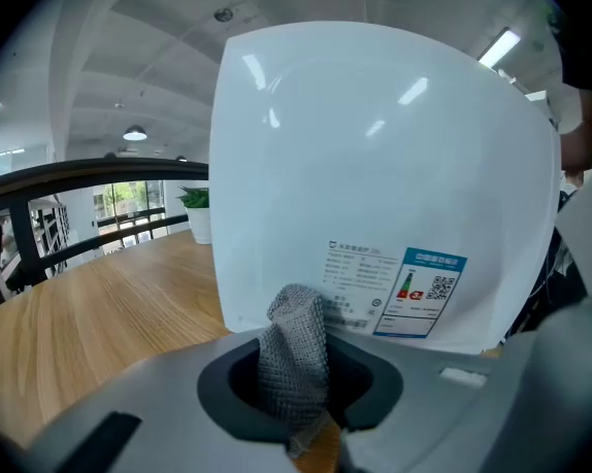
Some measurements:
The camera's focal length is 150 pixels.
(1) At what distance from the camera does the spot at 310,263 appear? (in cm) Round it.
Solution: approx. 9 cm
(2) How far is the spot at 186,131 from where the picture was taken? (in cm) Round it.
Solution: approx. 479 cm
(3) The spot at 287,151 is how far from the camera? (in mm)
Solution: approx. 75 mm
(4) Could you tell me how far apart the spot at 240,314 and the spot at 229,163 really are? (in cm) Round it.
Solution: approx. 11 cm
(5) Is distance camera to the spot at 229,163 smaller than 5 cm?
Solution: no
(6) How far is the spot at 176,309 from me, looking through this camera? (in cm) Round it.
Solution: approx. 17 cm
